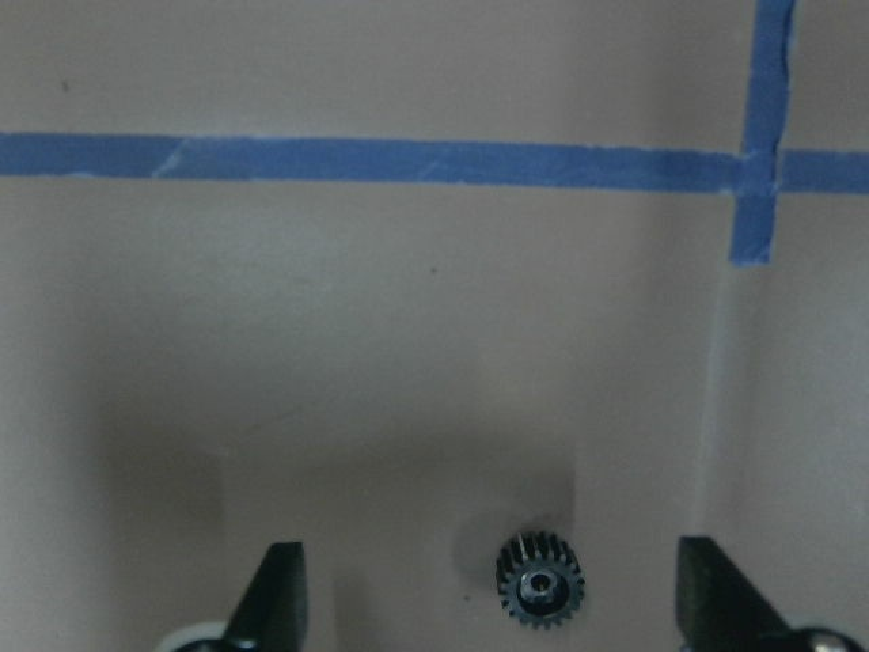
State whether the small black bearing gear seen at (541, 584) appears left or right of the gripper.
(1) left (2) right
2
